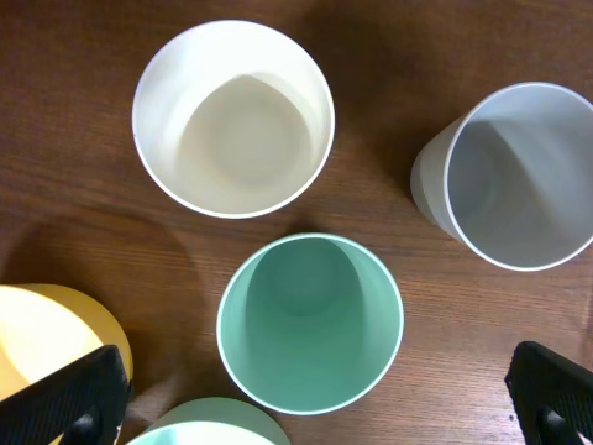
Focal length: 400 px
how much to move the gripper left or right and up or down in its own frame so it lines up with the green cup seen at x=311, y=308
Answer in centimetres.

left by 0.6 cm / down by 8.4 cm

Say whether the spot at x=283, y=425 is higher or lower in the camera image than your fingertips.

lower

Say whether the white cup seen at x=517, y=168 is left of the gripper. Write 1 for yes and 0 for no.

0

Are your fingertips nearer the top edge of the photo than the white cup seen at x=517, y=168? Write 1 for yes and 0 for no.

0

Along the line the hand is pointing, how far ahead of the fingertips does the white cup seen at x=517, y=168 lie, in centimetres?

about 14.9 cm

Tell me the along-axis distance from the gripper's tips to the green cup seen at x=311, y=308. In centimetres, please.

about 12.9 cm

